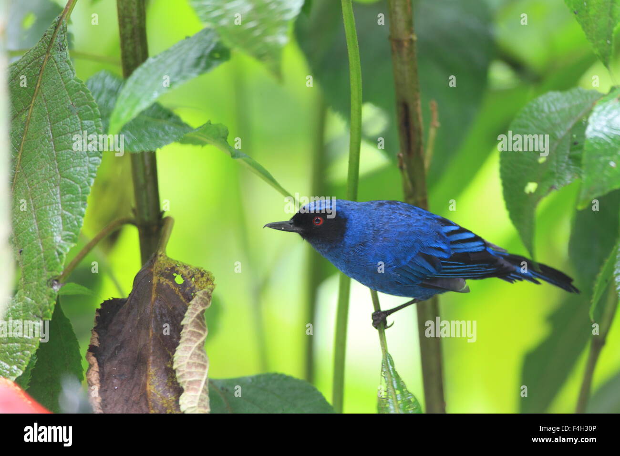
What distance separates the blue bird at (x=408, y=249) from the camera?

38.9 cm.

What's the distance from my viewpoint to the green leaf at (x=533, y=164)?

33.5 cm.

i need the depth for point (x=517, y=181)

33.7 cm.

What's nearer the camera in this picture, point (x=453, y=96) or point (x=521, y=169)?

Point (x=521, y=169).

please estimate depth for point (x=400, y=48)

34.9 cm.

